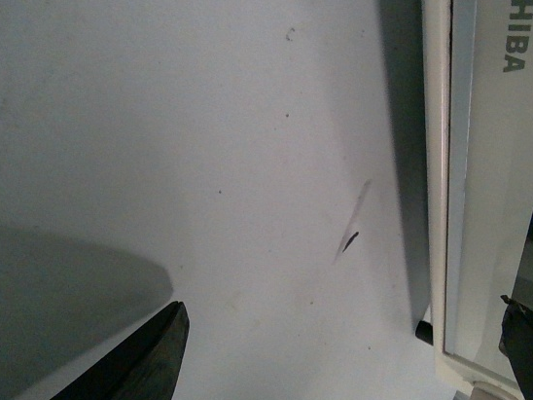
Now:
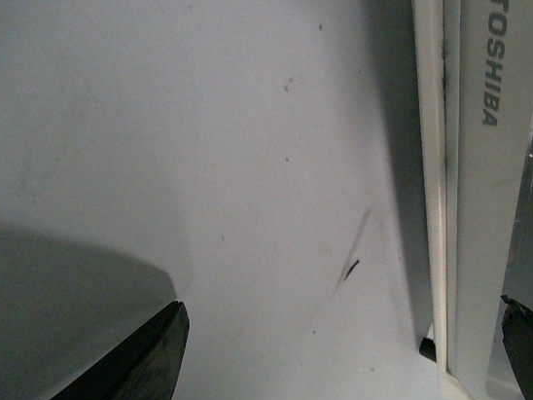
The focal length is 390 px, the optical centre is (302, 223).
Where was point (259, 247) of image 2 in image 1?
[257, 206]
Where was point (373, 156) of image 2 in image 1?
[375, 123]
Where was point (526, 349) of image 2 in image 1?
on the gripper
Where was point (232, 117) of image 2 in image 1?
[231, 60]
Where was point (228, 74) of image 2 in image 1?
[227, 11]
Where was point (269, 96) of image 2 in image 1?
[270, 43]
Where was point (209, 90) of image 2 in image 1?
[207, 27]
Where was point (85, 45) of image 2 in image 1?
out of view
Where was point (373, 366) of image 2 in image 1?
[370, 345]
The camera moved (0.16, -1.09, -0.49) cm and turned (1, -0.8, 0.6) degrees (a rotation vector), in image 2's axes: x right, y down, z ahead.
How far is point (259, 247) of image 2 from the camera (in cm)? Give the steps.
Same point in image 1: (257, 206)
Lens distortion: small
Without the rotation = (257, 206) rotated by (-1, 0.8, -0.6) degrees = (262, 213)
Parallax in y = 213 - 247 = -34 px
Pixels from centre = 213 - 223 = -10 px
Depth = (focal length * move down - pixels from centre * move ahead) / parallax = (390 * (-1.09) - (-10) * (-0.49)) / (-34) = (-425.1 - 4.9) / (-34) = -430 / (-34) = 12.6 cm
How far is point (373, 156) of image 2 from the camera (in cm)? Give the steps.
Same point in image 1: (375, 123)
Lens distortion: small
Without the rotation = (375, 123) rotated by (-1, 0.8, -0.6) degrees = (379, 129)
Parallax in y = 129 - 156 = -27 px
Pixels from centre = 129 - 223 = -94 px
Depth = (focal length * move down - pixels from centre * move ahead) / parallax = (390 * (-1.09) - (-94) * (-0.49)) / (-27) = (-425.1 - 46.06) / (-27) = -471.16 / (-27) = 17.5 cm
